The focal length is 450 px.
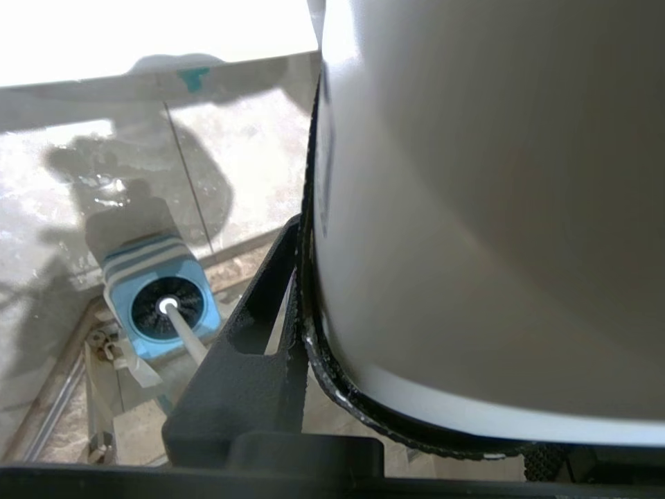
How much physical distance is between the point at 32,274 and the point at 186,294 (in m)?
0.23

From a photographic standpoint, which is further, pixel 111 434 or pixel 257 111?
pixel 257 111

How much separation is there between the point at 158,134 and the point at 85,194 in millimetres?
121

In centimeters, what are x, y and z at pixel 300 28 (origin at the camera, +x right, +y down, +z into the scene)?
(-2.0, -13.8, 28.3)

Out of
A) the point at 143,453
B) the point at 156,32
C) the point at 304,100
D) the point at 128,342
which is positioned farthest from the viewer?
the point at 304,100

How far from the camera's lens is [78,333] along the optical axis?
0.64m

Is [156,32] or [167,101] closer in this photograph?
[156,32]

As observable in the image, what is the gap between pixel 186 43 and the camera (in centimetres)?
25.9

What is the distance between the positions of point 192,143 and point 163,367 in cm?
31.1

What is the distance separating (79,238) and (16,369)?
7.41 inches

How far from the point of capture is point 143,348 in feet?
1.71

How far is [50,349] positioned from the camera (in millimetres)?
629

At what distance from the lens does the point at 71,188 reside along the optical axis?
59.8 centimetres

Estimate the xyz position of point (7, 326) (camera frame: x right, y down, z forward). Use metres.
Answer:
(-0.414, 0.098, 0.599)

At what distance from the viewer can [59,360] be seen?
0.64 meters

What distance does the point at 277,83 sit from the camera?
2.284 ft

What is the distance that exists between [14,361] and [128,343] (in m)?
0.17

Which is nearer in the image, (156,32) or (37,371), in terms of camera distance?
(156,32)

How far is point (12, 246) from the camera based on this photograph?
58.3cm

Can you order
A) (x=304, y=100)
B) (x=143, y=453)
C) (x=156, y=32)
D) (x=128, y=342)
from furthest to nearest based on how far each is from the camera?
(x=304, y=100), (x=128, y=342), (x=143, y=453), (x=156, y=32)

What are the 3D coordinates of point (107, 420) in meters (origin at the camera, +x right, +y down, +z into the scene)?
(-0.236, 0.180, 0.488)

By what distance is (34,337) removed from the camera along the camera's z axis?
61.7 cm

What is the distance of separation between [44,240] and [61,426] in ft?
0.83
